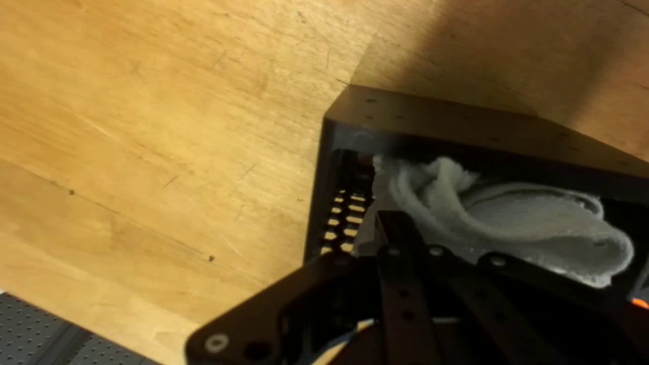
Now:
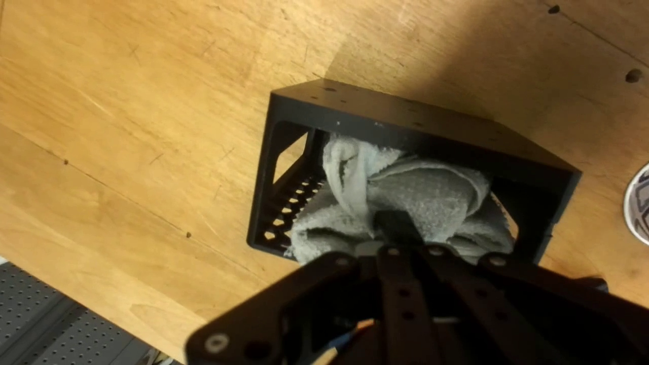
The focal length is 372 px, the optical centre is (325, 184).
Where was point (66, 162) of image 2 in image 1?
[71, 192]
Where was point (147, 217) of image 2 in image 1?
[165, 243]
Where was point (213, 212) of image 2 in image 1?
[236, 233]
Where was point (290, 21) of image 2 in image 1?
[308, 24]
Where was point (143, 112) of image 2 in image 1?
[152, 134]
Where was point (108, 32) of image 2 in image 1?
[106, 50]
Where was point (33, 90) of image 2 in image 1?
[28, 119]
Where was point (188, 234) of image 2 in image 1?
[211, 257]
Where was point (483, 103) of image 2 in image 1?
[526, 99]
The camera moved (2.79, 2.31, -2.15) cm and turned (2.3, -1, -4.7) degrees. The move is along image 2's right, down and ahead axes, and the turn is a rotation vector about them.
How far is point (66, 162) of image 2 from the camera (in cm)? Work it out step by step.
In image 1: (71, 192)
Lens distortion: small
Corrected for the turn = (71, 192) rotated by (-2.3, 1, 4.7) degrees = (80, 186)
Disparity in y = 186 − 162 = 24 px
Pixels from centre = 186 − 184 = 2 px
Depth = (focal length × move down − pixels from centre × move ahead) / disparity = (372 × 2.31 − 2 × (-2.15)) / 24 = (859.32 − (-4.3)) / 24 = 863.62 / 24 = 36.0 cm
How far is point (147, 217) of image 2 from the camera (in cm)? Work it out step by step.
In image 1: (165, 243)
Lens distortion: small
Corrected for the turn = (165, 243) rotated by (-2.3, 1, 4.7) degrees = (167, 245)
Disparity in y = 245 − 217 = 28 px
Pixels from centre = 245 − 184 = 61 px
Depth = (focal length × move down − pixels from centre × move ahead) / disparity = (372 × 2.31 − 61 × (-2.15)) / 28 = (859.32 − (-131.15)) / 28 = 990.47 / 28 = 35.4 cm
